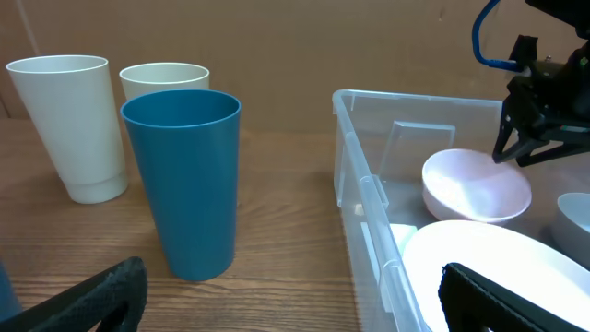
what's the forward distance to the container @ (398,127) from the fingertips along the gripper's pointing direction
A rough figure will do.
32 cm
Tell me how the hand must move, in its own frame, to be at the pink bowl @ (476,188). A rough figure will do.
right by 23 cm / down by 12 cm / forward by 26 cm
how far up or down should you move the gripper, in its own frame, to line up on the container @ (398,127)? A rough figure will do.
down by 6 cm
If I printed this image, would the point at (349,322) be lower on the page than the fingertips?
yes
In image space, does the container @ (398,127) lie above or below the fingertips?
above
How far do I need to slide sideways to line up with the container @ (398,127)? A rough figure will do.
right by 14 cm
